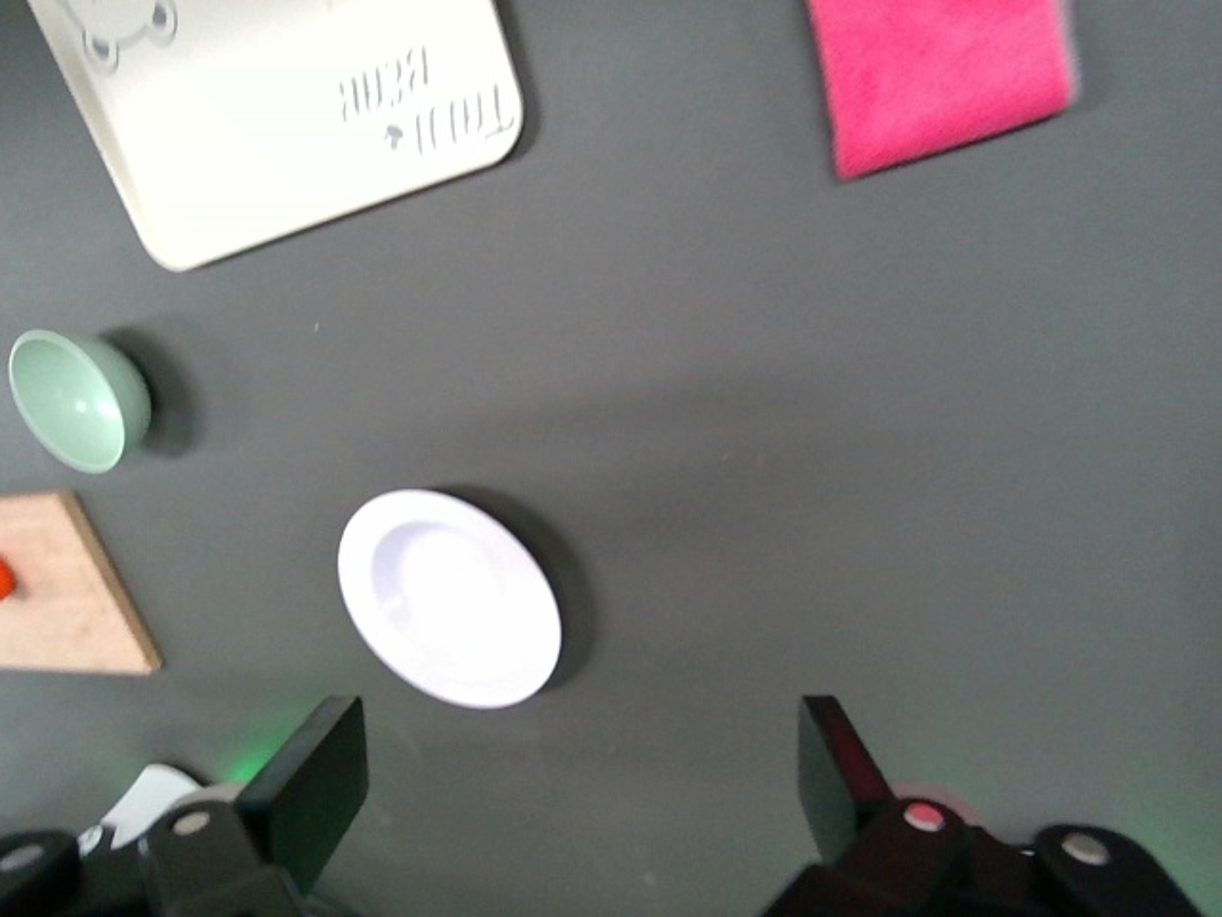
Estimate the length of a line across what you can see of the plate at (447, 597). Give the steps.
True span ≈ 21.8 cm
Edges: (358, 510), (537, 688)
Apparent span = sqrt((537 - 358)^2 + (688 - 510)^2) = 252 px
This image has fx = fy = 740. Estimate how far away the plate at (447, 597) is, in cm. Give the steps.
Depth = focal length * true span / apparent span = 740 * 21.8 / 252 = 64.0 cm
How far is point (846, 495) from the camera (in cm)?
51.5
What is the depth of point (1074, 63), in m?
0.38
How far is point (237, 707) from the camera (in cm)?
88.4
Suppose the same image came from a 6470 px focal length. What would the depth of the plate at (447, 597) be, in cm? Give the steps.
Depth = focal length * true span / apparent span = 6470 * 21.8 / 252 = 559.7 cm
